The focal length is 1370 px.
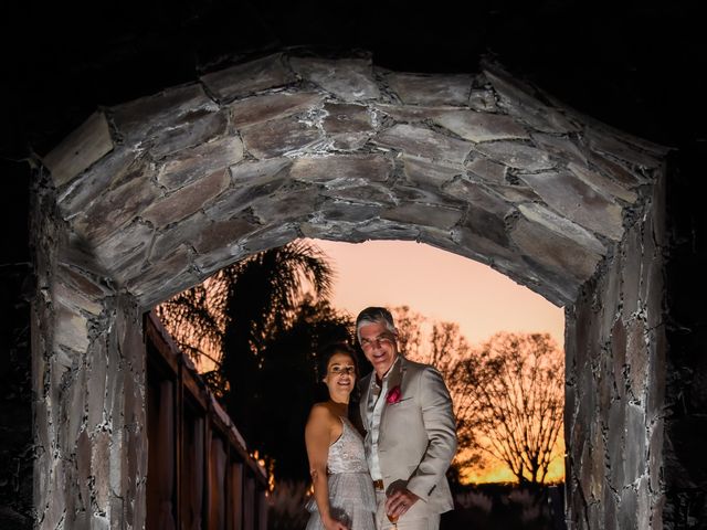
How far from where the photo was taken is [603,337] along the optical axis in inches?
193

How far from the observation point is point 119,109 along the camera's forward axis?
12.4 feet

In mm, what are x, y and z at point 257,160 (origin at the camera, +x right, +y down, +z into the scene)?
(-324, -355, 4648)

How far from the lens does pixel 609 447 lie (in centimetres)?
478

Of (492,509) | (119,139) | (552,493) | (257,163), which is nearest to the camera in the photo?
(119,139)

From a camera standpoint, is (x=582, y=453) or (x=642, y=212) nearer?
(x=642, y=212)

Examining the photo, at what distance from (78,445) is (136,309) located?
0.94m

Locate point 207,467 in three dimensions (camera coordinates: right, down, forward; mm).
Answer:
(-1013, 1403, 9477)

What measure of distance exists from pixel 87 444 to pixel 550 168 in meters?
1.93

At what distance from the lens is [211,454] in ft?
33.7

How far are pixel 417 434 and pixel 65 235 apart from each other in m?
1.68

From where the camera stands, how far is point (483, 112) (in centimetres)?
411

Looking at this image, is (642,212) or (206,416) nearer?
(642,212)

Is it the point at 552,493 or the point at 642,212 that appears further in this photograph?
the point at 552,493

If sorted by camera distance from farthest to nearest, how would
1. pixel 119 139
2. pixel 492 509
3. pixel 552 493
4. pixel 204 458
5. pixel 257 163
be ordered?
pixel 492 509, pixel 204 458, pixel 552 493, pixel 257 163, pixel 119 139

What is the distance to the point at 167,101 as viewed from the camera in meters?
3.84

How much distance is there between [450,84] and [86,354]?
1.84m

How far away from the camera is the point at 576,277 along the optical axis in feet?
17.4

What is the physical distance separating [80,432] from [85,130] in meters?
1.42

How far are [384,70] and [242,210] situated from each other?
4.84 ft

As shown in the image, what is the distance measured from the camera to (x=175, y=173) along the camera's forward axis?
4.45m

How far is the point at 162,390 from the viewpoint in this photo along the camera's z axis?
7586mm

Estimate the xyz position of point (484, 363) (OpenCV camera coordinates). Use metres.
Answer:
(1.68, 1.27, 17.58)
